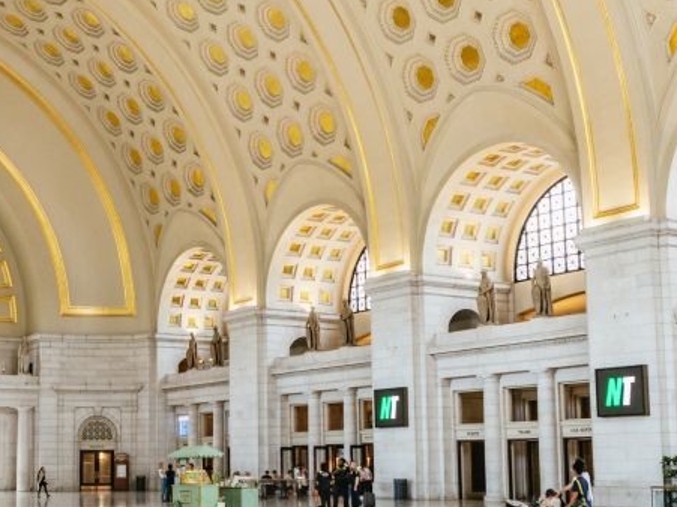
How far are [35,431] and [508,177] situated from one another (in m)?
19.5

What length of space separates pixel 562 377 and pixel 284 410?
442 inches

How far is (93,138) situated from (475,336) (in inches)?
675

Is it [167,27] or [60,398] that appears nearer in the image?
[167,27]

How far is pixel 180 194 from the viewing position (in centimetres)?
3854

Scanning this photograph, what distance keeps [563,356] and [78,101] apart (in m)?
20.1

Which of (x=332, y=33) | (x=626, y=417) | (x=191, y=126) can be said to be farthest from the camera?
(x=191, y=126)

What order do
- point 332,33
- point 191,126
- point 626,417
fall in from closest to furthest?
point 626,417
point 332,33
point 191,126

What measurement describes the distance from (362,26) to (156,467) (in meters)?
19.0

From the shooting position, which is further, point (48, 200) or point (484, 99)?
point (48, 200)

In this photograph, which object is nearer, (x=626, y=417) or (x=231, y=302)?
(x=626, y=417)

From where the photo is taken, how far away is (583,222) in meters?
25.7

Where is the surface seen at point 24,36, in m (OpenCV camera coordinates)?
(-10.53, -7.31, 37.06)

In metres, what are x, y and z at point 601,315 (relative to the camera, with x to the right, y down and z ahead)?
(5.68, 1.39, 25.28)

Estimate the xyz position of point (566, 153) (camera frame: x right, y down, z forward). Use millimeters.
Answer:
(5095, -2227, 26298)

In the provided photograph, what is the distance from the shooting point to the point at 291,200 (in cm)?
3463

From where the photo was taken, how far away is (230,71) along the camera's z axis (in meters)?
33.5

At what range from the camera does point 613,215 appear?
2524 centimetres

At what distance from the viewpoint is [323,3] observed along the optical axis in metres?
28.9

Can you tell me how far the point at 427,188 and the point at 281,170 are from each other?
604cm

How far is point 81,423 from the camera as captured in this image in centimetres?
4014

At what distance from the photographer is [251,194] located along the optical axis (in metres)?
35.8

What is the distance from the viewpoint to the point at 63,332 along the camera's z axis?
131ft
